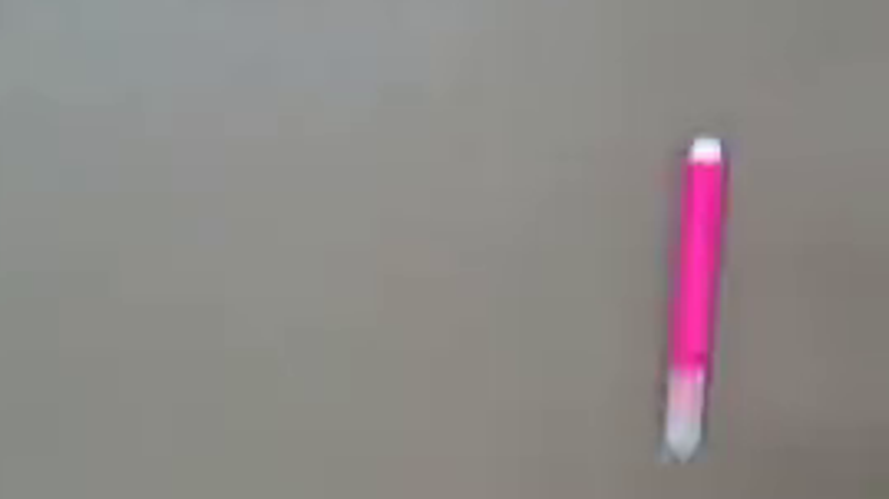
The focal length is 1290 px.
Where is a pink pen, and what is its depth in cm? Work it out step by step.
Position in the image: (702, 216)
Endpoints: (680, 461), (709, 135)
Span in the image = √((709 − 680)² + (461 − 135)²) = 327 px
Real span ≈ 14.2 cm
Depth = focal length × real span / span in the image = 1290 × 14.2 / 327 = 56.0 cm
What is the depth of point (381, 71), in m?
0.547
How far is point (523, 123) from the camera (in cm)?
54.9
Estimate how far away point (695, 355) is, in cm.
55.8
